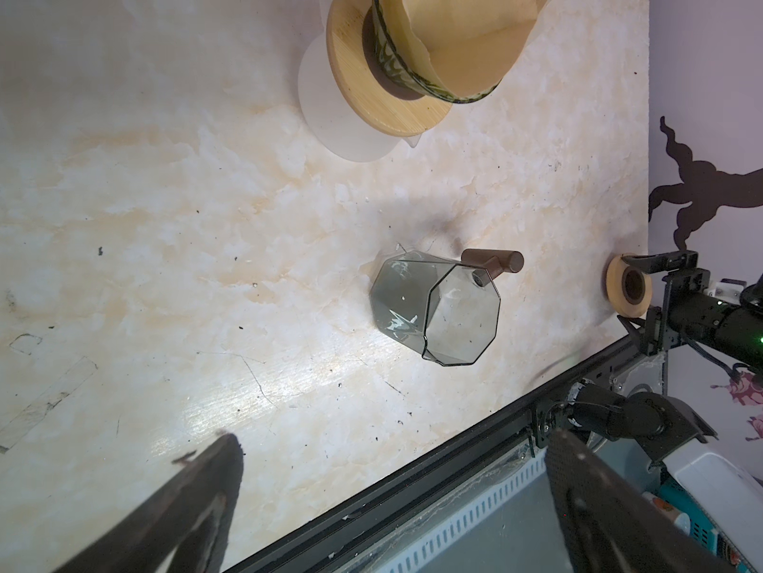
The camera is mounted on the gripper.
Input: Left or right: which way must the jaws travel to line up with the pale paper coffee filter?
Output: right
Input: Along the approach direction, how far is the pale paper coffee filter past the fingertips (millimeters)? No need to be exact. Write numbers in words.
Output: one hundred eighty-five millimetres
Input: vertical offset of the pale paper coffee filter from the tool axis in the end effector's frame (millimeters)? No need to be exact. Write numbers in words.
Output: up by one hundred twenty millimetres
